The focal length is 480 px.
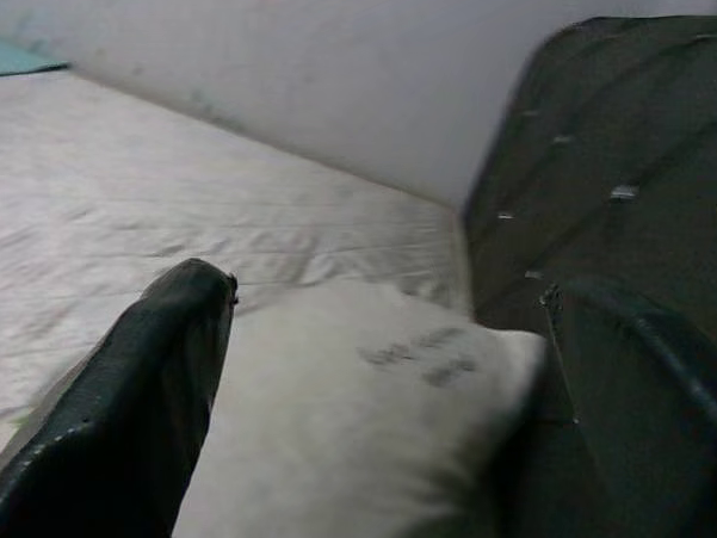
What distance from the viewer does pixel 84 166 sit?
93.9 cm

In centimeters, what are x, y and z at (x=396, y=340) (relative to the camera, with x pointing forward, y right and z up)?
(48.9, 3.8, -7.2)

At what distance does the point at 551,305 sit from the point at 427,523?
1.081 feet

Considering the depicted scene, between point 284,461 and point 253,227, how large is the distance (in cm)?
65.2

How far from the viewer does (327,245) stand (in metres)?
0.965

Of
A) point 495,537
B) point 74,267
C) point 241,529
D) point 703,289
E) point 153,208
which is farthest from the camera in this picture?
point 153,208

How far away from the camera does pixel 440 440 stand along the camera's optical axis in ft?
1.370

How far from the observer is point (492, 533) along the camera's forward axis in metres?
0.515

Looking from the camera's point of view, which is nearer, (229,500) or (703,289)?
(229,500)

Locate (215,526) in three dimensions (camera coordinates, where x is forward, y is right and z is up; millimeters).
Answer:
(293, -86, -155)

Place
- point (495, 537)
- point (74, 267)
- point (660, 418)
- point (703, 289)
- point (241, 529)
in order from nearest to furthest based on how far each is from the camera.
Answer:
point (660, 418)
point (241, 529)
point (703, 289)
point (495, 537)
point (74, 267)

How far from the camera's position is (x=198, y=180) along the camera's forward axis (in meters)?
1.038

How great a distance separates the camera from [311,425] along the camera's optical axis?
36.9 centimetres

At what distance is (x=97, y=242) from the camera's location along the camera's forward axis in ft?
2.452

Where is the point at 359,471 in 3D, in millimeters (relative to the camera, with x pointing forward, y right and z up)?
(352, 1, -146)

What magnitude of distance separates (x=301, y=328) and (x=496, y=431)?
0.221m

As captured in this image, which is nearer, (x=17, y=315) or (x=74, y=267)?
(x=17, y=315)

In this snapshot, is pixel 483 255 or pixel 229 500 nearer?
pixel 229 500

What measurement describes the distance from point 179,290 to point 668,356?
74 millimetres

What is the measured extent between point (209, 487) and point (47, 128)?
1024 millimetres

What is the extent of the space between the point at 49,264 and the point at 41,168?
0.319 meters

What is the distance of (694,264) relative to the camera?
1.238 ft

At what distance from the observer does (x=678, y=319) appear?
76 millimetres
